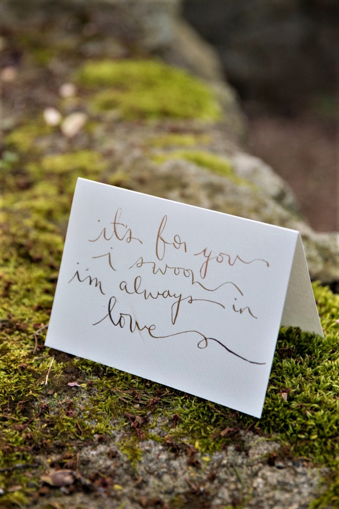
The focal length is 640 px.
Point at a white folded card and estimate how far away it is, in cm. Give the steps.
Position in the image: (179, 292)
Opposite edges: (63, 258), (321, 333)
Span in the image = sqrt((321 - 63)^2 + (333 - 258)^2) = 269 px
Real span: about 16.1 cm
Distance from the camera = focal length * real span / span in the image = 640 * 16.1 / 269 = 38.3 cm
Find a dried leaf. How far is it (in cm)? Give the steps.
Position in the image: (58, 478)
Opposite edges: (40, 478), (73, 477)
Span in the image = sqrt((73 - 40)^2 + (478 - 477)^2) = 33 px
Real span: about 1.8 cm
Distance from the camera = focal length * real span / span in the image = 640 * 1.8 / 33 = 34.9 cm
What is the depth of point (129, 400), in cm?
37.6
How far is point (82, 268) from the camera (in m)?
0.404
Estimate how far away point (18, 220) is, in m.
0.515
